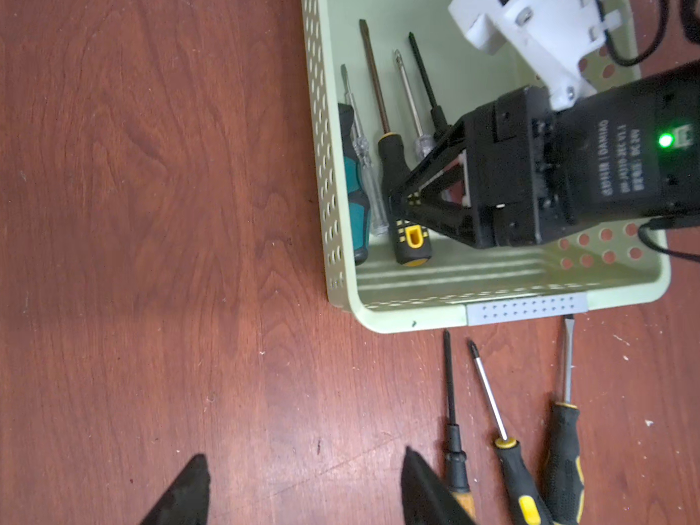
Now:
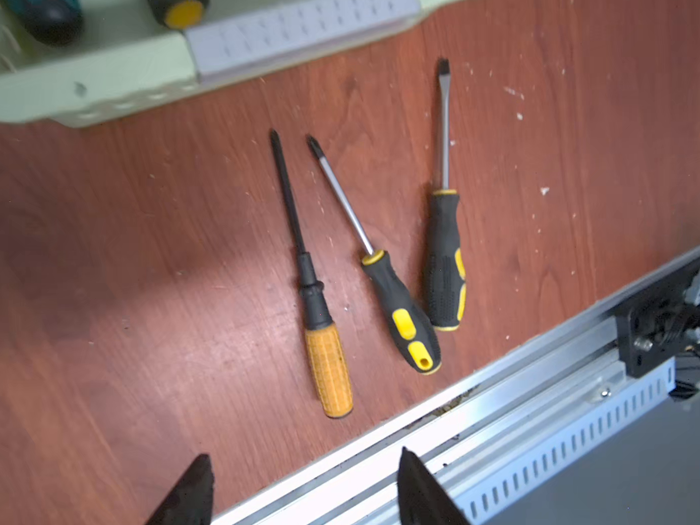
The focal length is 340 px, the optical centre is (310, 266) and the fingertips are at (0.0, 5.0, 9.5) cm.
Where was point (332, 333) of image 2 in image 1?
[470, 500]
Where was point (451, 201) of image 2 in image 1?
[572, 413]
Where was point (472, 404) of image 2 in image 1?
out of view
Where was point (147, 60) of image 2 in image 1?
[445, 315]
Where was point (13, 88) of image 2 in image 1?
[386, 318]
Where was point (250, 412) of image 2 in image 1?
out of view
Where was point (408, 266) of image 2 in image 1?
[529, 458]
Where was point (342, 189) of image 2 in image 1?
[488, 382]
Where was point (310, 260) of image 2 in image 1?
[458, 431]
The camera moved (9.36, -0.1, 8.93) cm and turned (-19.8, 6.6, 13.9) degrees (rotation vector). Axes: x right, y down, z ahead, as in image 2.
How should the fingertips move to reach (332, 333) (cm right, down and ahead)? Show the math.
Same point in image 1: (470, 500)
Lens distortion: small
With the camera's turn undone = (470, 500) rotated by (19.8, -6.6, -13.9) degrees = (437, 319)
Shift in x = 437 - 332 = 105 px
Pixels from centre = 437 - 310 = 127 px
Depth = (focal length * move right - pixels from centre * move ahead) / shift = (340 * 9.36 - 127 * 8.93) / 105 = (3182.4 - 1134.11) / 105 = 2048.29 / 105 = 19.5 cm
Right of the camera: about 1.2 cm
Down from the camera: about 3.6 cm
Offset = (right, down, depth) - fingertips = (1.2, 3.6, 19.5) - (0.0, 5.0, 9.5) = (1.2, -1.4, 10.0) cm
Between the fingers? no
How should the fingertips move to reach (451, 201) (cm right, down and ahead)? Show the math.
Same point in image 1: (572, 413)
Lens distortion: small
With the camera's turn undone = (572, 413) rotated by (19.8, -6.6, -13.9) degrees = (514, 229)
Shift in x = 514 - 451 = 63 px
Pixels from centre = 514 - 310 = 204 px
Depth = (focal length * move right - pixels from centre * move ahead) / shift = (340 * 9.36 - 204 * 8.93) / 63 = (3182.4 - 1821.72) / 63 = 1360.68 / 63 = 21.6 cm
Right of the camera: about 8.9 cm
Down from the camera: about -3.9 cm
Offset = (right, down, depth) - fingertips = (8.9, -3.9, 21.6) - (0.0, 5.0, 9.5) = (8.9, -8.9, 12.1) cm
Between the fingers? no
